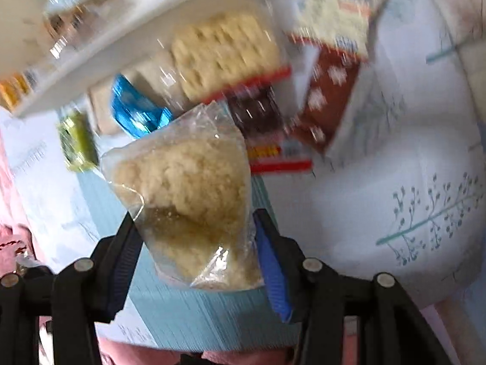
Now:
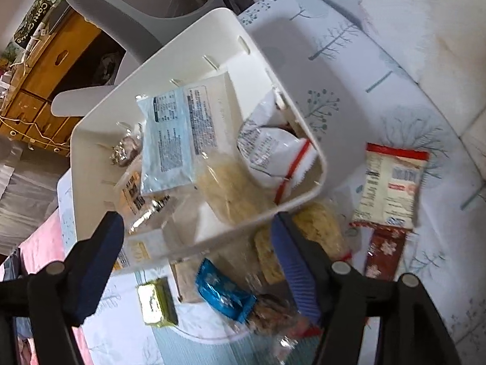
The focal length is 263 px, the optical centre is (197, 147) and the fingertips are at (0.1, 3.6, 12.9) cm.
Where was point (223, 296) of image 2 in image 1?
[138, 113]
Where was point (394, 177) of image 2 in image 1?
out of view
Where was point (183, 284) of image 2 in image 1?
[100, 113]
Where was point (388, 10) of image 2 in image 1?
out of view
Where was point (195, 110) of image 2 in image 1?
out of view
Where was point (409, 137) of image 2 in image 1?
out of view
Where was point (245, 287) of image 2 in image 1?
[163, 104]
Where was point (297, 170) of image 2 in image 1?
out of view
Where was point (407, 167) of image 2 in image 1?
out of view
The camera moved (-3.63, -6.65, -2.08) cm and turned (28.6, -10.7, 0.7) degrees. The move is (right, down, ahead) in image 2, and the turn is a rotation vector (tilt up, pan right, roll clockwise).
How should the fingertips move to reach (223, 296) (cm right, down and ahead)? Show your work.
Match in image 1: (138, 113)
Lens distortion: too large to triangulate
Estimated depth ≈ 23.1 cm
Right of the camera ≈ 2.5 cm
Down from the camera ≈ 14.9 cm
From the fingertips = (right, down, depth) - fingertips = (2.5, 14.9, 23.1) - (0.1, 3.6, 12.9) = (2.4, 11.3, 10.2) cm
Would closing now pinch that exact spot? no
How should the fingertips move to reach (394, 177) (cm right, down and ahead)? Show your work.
Match in image 1: out of view, so can't triangulate
Estimated depth ≈ 19.7 cm
Right of the camera ≈ 18.7 cm
Down from the camera ≈ 2.9 cm
From the fingertips = (right, down, depth) - fingertips = (18.7, 2.9, 19.7) - (0.1, 3.6, 12.9) = (18.6, -0.7, 6.8) cm
Would closing now pinch that exact spot? no
